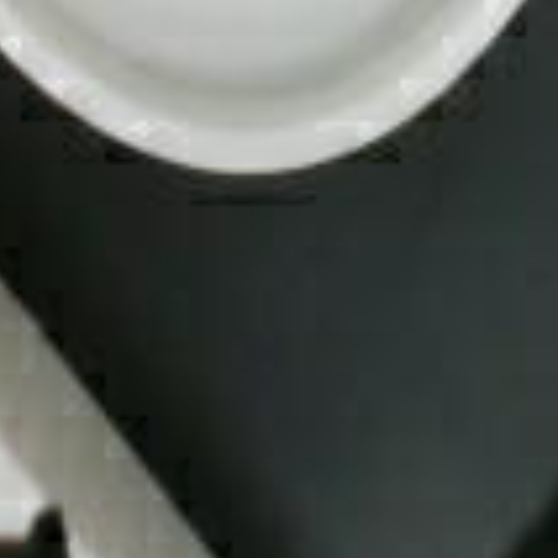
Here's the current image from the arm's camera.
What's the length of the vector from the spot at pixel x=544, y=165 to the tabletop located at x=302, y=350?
As the crow flies, the spot at pixel x=544, y=165 to the tabletop located at x=302, y=350 is 7.4 centimeters.
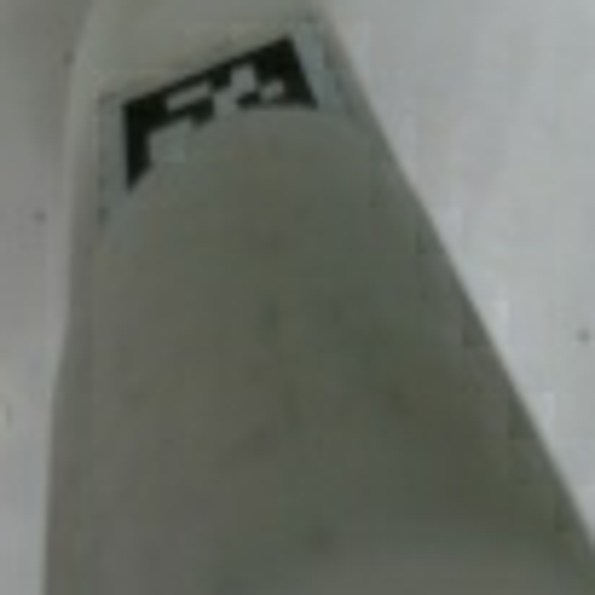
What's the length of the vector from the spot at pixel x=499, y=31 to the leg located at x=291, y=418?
As the crow flies, the spot at pixel x=499, y=31 to the leg located at x=291, y=418 is 10.0 centimeters.
